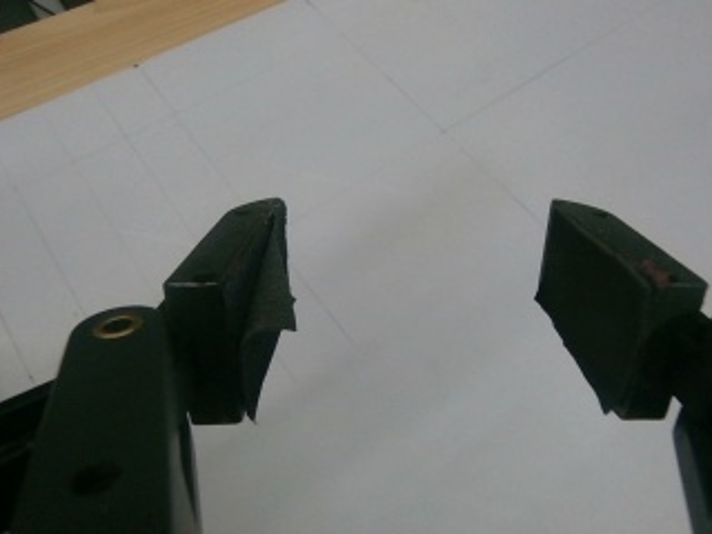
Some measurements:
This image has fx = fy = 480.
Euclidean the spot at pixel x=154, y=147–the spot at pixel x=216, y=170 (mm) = 39
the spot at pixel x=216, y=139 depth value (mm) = 281
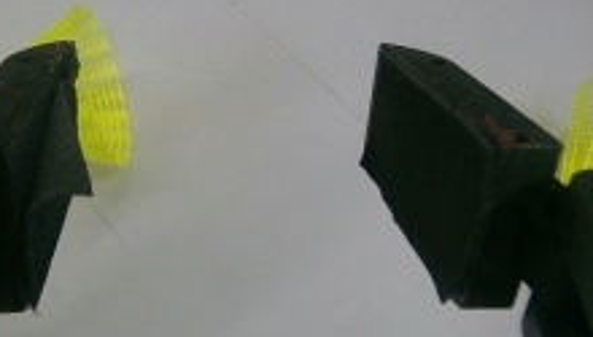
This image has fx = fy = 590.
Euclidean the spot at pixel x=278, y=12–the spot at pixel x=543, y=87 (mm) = 136
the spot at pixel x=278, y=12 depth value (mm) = 297
